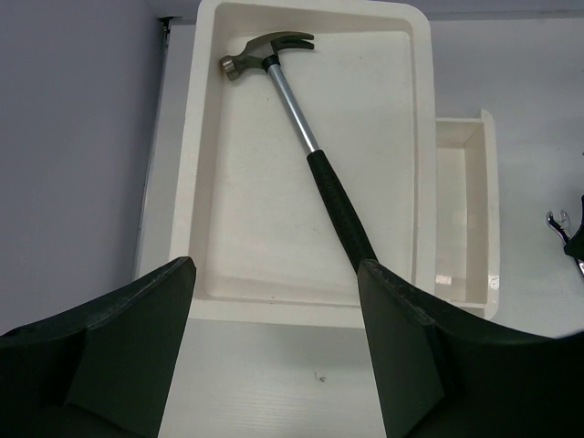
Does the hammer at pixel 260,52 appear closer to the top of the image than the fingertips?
Yes.
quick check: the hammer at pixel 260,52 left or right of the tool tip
Left.
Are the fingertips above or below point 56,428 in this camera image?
Above.
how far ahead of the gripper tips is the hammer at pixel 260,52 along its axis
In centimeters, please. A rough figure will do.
22 cm.
